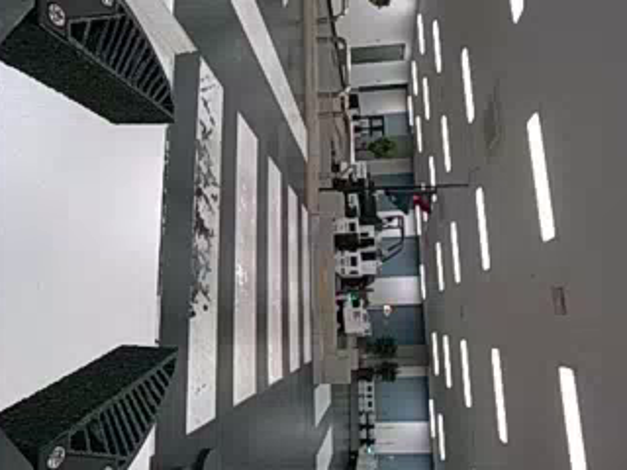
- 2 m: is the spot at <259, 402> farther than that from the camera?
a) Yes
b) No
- a)
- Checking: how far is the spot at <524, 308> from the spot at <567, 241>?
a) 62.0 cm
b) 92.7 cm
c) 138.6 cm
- c)
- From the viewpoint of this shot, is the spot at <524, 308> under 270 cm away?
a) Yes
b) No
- b)
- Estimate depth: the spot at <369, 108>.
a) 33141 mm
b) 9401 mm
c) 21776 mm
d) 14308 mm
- d)
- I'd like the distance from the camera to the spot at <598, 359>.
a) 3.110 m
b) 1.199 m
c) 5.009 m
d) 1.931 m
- a)
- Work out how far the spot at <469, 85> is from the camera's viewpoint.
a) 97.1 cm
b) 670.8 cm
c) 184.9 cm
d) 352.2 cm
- b)
